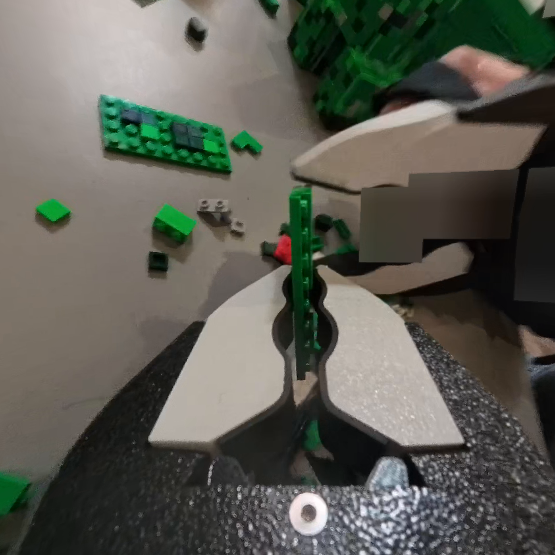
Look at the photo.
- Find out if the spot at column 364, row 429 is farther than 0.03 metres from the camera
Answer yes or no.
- Yes.
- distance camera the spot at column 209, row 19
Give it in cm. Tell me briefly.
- In this image, the depth of the spot at column 209, row 19 is roughly 24.9 centimetres.
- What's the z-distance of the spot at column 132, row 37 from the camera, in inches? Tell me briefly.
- The distance between the lens and the spot at column 132, row 37 is 8.0 inches.
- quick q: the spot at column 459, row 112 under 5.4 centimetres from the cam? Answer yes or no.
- No.
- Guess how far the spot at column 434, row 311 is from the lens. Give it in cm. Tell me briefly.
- Along the camera's viewing axis, the spot at column 434, row 311 is 24.5 centimetres out.
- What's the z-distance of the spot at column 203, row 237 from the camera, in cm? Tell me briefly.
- From the viewpoint of this photo, the spot at column 203, row 237 is 17.0 centimetres away.
